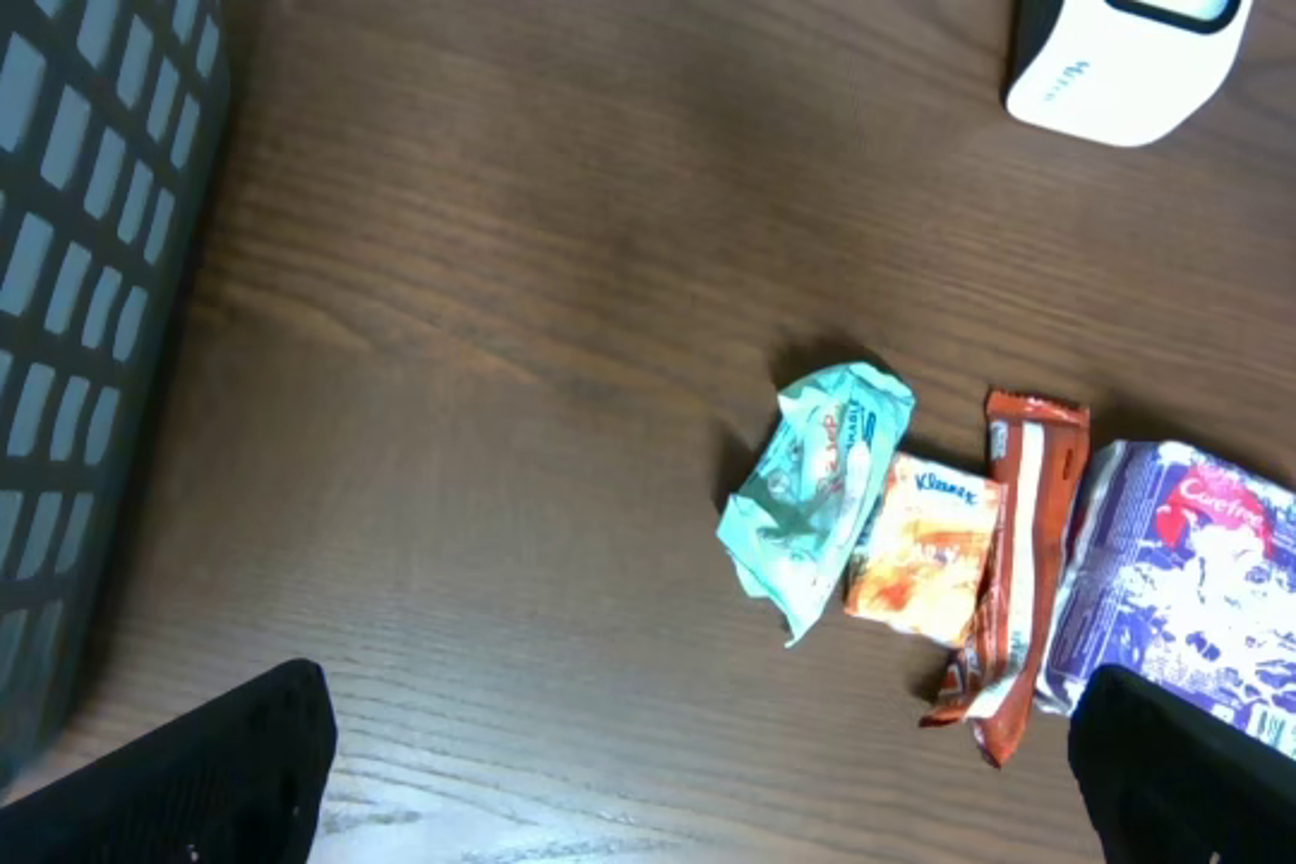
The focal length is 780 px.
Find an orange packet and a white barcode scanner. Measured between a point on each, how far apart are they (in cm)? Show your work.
Orange packet: at (1040, 430), depth ~ 35.6 cm
White barcode scanner: at (1119, 61), depth ~ 34.4 cm
Difference in the image plane ~ 16.8 cm
Depth difference = 35.6 - 34.4 = 1.2 cm
Straight-line distance = sqrt(difference in the image plane**2 + depth difference**2) = sqrt(16.8**2 + 1.2**2) = 16.8 cm
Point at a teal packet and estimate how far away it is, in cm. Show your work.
Location: (800, 507)
Edges: (759, 596), (866, 365)
Span in the image = sqrt((866 - 759)**2 + (596 - 365)**2) = 255 px
Actual span ~ 10.9 cm
Depth = focal length * actual span / span in the image = 780 * 10.9 / 255 = 33.3 cm
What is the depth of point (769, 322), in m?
0.362
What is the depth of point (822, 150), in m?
0.377
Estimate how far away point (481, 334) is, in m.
0.339
